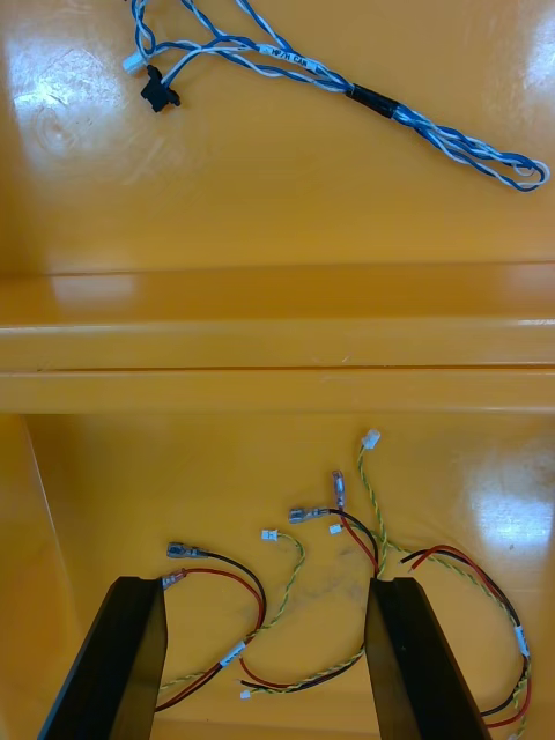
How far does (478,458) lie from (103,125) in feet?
0.711

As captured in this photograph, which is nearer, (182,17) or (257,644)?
(182,17)

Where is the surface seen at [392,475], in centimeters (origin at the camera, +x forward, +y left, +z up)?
(22.2, -6.1, -5.2)

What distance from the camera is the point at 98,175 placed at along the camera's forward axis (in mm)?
181

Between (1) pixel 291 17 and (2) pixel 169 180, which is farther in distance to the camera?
(2) pixel 169 180

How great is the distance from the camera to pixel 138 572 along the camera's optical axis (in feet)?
0.846

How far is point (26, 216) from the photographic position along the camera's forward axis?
0.189 metres

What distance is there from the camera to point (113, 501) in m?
0.241

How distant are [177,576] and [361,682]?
135 mm

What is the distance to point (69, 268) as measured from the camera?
0.644ft

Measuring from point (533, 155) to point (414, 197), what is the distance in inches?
1.75

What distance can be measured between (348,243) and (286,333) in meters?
0.069

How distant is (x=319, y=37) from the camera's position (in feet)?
0.519

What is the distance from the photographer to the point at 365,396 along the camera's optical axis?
0.140 metres

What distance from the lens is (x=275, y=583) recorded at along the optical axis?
0.253 meters

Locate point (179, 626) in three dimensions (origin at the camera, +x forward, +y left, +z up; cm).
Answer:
(27.2, 5.3, -15.4)

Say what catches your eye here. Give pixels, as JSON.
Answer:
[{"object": "blue-white cables", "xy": [370, 98]}, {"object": "red-yellow cables", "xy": [179, 553]}]
